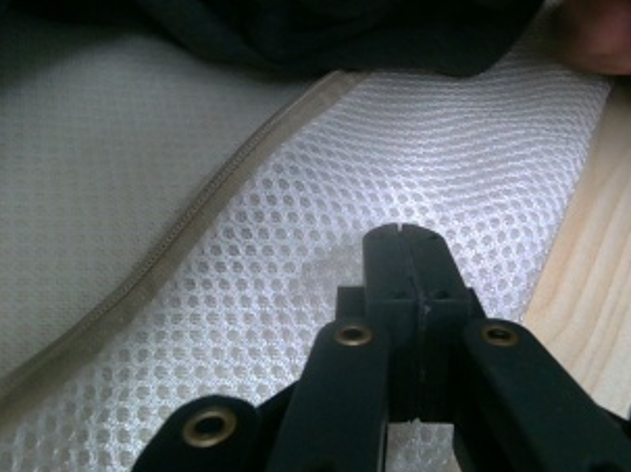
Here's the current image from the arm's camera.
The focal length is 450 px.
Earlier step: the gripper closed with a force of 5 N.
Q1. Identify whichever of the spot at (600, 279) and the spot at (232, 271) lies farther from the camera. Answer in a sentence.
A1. It would be the spot at (600, 279).

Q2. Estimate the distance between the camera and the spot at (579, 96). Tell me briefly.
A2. Around 0.162 m.

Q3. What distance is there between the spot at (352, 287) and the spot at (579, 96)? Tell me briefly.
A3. Just about 0.134 m.

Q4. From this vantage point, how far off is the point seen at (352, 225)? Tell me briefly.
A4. Around 0.115 m.

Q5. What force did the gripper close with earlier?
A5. 5 N

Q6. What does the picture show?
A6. A black gripper is held over pale mesh fabric with a beige seam, with dark cloth at the top and light wood at the right.

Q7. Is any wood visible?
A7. Yes, there is light wood at the right side.

